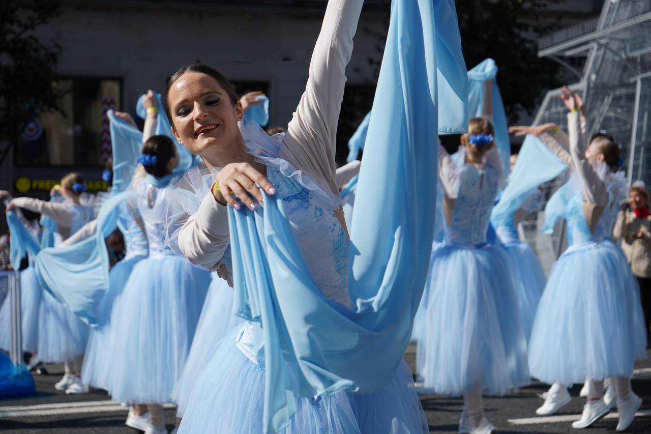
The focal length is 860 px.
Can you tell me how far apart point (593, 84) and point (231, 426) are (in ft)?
48.3

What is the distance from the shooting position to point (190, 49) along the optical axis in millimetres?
22938

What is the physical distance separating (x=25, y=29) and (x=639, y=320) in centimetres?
1519

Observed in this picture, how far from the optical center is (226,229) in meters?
2.52

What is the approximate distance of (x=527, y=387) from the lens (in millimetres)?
8133

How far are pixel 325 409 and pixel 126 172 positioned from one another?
583 cm

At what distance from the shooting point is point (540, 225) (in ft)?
49.2

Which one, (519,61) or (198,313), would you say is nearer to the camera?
(198,313)

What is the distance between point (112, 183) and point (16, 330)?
5.26 feet

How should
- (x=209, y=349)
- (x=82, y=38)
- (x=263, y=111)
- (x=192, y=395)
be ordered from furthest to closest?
(x=82, y=38) > (x=263, y=111) > (x=209, y=349) > (x=192, y=395)

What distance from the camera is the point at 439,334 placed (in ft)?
20.7

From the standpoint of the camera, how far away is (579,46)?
619 inches

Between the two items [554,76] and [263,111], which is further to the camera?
[554,76]

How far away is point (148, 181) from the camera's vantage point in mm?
6449

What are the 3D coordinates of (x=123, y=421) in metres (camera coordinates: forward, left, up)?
(6.98, 1.65, -1.67)

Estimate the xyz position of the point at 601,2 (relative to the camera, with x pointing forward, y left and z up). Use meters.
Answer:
(25.59, -8.27, 6.42)

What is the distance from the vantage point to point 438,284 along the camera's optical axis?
257 inches

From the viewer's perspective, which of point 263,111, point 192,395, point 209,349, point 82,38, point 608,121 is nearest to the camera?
point 192,395

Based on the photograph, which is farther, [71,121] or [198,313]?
[71,121]

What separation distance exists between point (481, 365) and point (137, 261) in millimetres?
3034

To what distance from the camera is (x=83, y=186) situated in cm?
992

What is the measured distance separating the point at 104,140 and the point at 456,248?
17076 mm

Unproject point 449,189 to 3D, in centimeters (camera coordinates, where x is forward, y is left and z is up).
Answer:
(652, -94, 21)
